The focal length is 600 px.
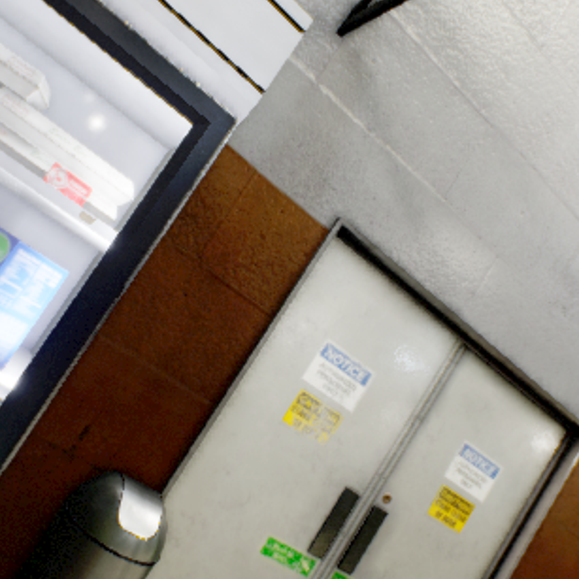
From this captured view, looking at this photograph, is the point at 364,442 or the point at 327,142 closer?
the point at 327,142

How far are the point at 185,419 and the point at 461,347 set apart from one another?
1481 mm

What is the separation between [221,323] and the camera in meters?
2.45

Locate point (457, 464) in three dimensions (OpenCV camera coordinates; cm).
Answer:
(86, 92, 320)

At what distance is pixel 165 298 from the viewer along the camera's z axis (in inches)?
92.0

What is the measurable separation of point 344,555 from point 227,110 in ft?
7.65

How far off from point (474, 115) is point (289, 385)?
4.95 ft

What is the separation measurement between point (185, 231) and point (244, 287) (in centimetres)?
34

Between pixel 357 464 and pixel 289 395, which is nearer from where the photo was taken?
pixel 289 395

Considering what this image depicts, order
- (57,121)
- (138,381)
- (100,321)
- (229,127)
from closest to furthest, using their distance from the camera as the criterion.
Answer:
(100,321) → (229,127) → (57,121) → (138,381)

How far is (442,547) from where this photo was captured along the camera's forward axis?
322 cm

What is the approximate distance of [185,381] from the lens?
241 centimetres

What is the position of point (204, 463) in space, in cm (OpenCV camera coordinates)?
(-38, 76, 257)

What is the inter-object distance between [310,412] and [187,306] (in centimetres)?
81

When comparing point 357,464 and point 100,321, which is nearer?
point 100,321

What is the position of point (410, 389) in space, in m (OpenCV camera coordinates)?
(0.58, 0.50, 3.01)

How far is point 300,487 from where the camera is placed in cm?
280

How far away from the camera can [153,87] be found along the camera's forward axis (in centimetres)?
135

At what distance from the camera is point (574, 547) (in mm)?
3533

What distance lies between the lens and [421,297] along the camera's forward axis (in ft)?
9.59

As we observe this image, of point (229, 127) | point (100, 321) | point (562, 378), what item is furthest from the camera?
point (562, 378)

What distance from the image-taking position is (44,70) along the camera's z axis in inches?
72.6

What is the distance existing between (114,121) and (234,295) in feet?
2.77
